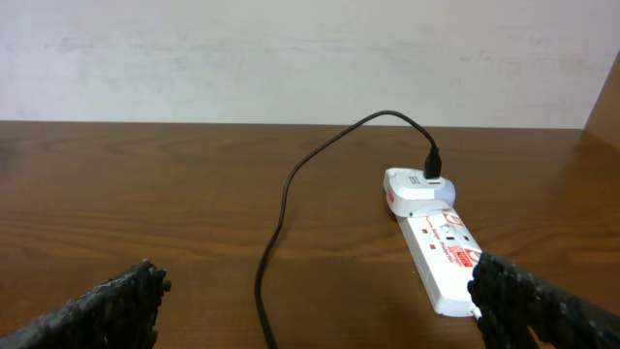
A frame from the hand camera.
Relative to the gripper, how far over to the left or right is the white adapter? -> 12.8cm right.
Going 27cm along the direction the fingers point: short of the white adapter still? Return a boolean. -> False
